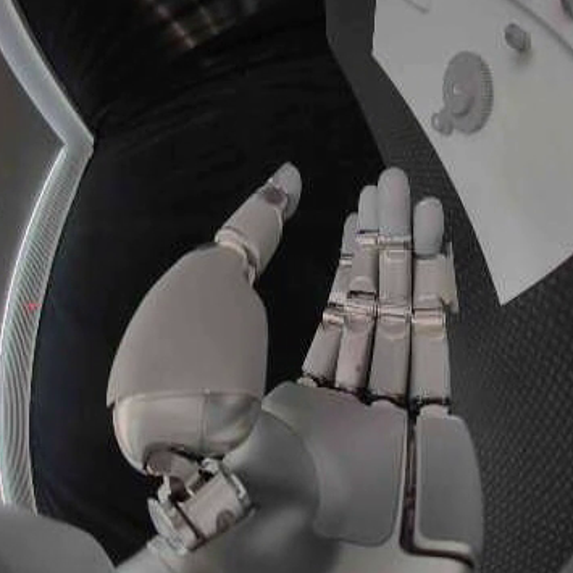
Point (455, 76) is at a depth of 123 mm.
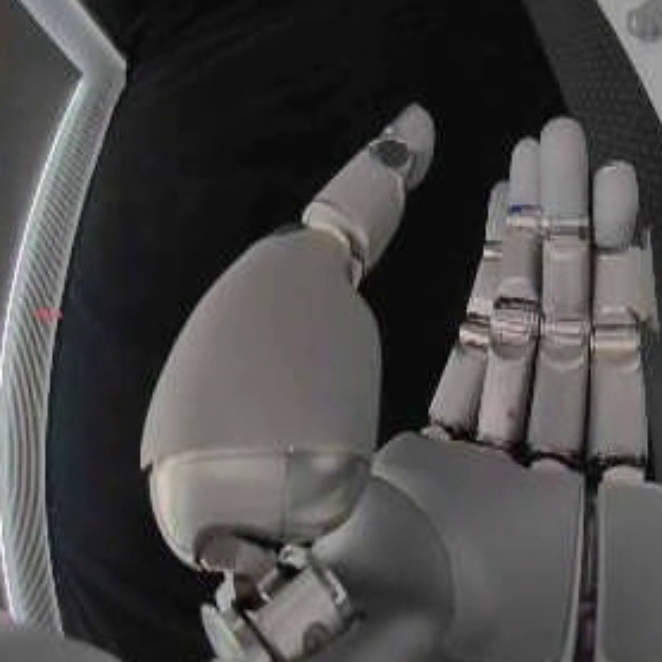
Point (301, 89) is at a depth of 994 mm.
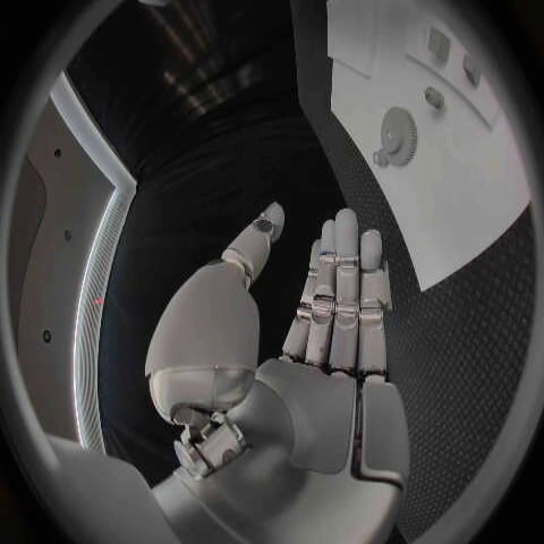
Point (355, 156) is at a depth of 266 mm.
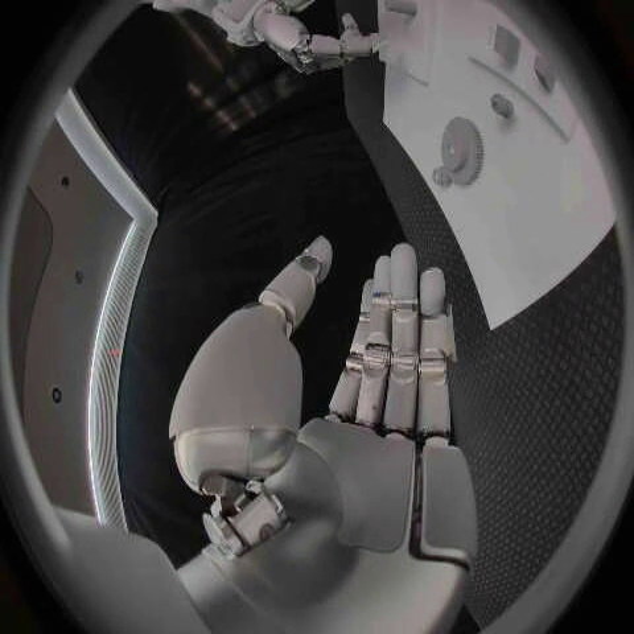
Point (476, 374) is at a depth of 190 mm.
